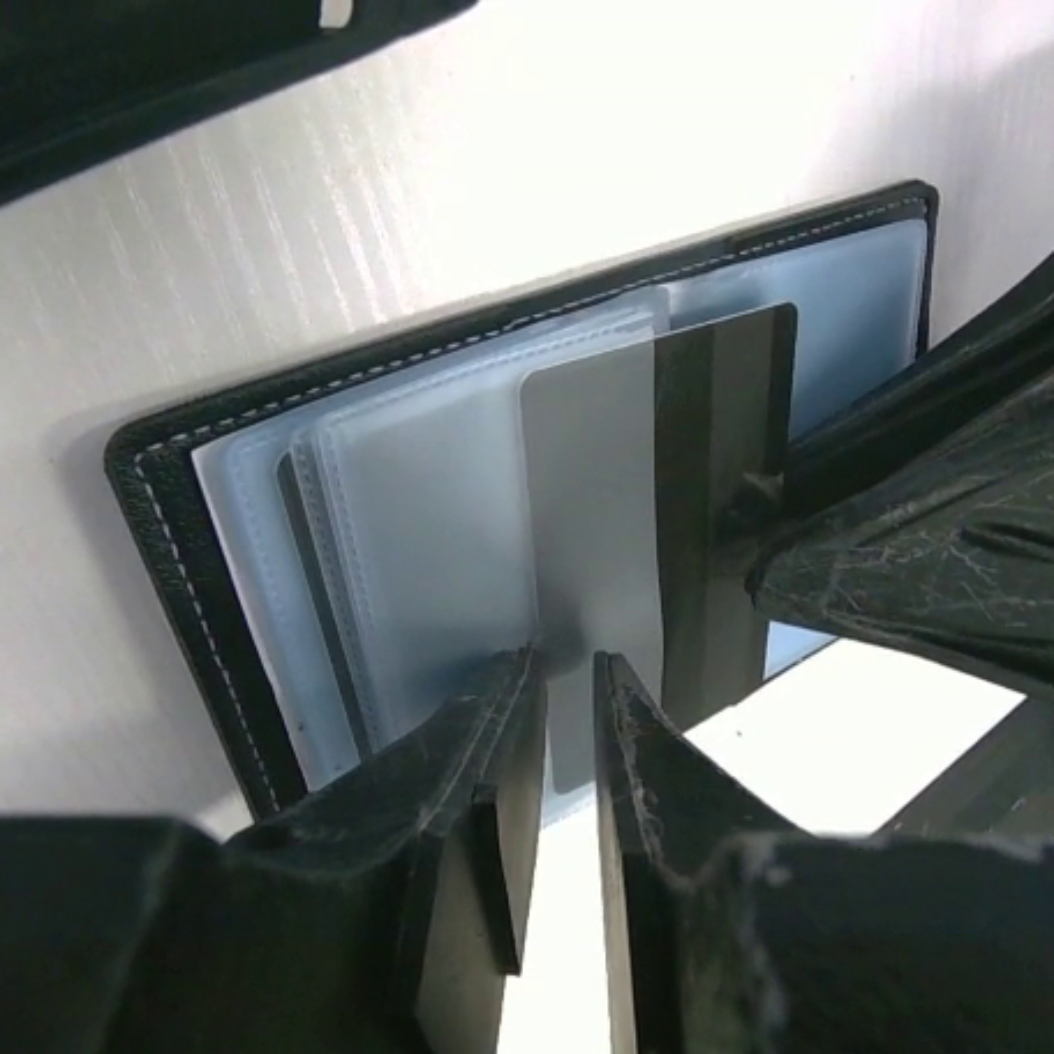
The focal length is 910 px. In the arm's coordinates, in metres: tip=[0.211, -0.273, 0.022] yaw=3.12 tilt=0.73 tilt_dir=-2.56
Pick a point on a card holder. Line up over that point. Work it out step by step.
Card holder: at (327, 514)
Where the gripper would land: (543, 645)
Gap right in the picture ≈ -0.034 m
Gap up in the picture ≈ 0.034 m
Picture right, in the arm's axes = (cos(yaw), sin(yaw)) = (cos(3.12), sin(3.12)) = (-1.000, 0.022)
Picture up, in the arm's axes = (-sin(yaw), cos(yaw)) = (-0.022, -1.000)
Move = gap right × picture right + gap up × picture up = -0.034 × (-1.000, 0.022) + 0.034 × (-0.022, -1.000) = (0.033, -0.035) m
New position = tip + move = (0.211, -0.273) + (0.033, -0.035) = (0.244, -0.308) m
Distance to move = √(0.033² + (-0.035)²) = 0.048 m
Lined up before the move (within 0.02 m)? 0.048 ≥ 0.02, so no
